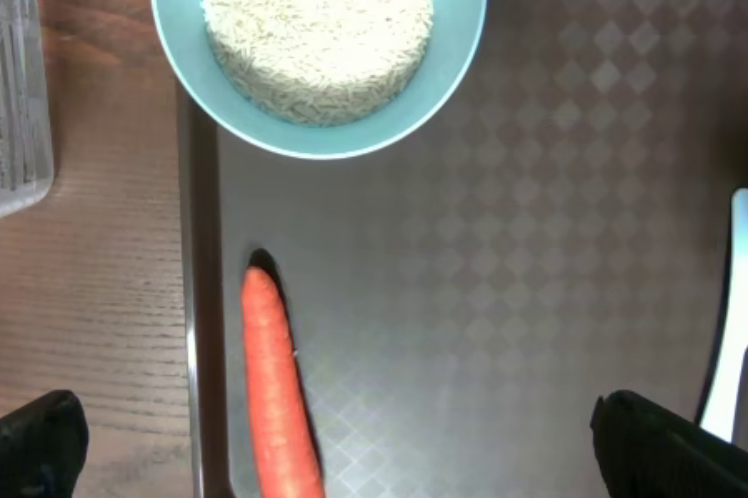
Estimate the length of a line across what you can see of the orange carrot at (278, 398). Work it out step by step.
Actual size ≈ 2.4 cm
Edge pixels: (249, 404), (300, 394)
Size in pixels = √((300 − 249)² + (404 − 394)²) = 52 px
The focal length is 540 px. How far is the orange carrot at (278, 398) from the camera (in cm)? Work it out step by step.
Distance = focal length × actual size / size in pixels = 540 × 2.4 / 52 = 24.9 cm
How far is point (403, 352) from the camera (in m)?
0.270
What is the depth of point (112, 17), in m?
0.234
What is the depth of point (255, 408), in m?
0.249
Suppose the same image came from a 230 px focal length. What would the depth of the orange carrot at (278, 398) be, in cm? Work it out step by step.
Distance = focal length × actual size / size in pixels = 230 × 2.4 / 52 = 10.6 cm
